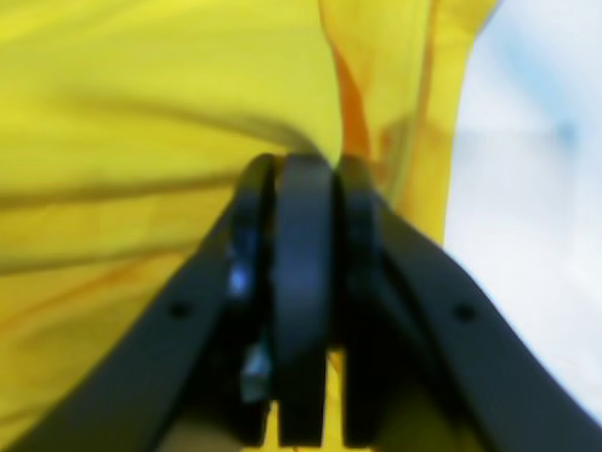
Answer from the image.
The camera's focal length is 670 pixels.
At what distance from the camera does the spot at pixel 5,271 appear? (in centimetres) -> About 17.1 centimetres
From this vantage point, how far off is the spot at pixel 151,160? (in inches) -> About 6.3 inches
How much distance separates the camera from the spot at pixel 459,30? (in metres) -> About 0.156 metres
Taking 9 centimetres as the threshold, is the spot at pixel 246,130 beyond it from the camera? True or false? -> True
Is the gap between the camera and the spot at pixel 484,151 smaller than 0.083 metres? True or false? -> False
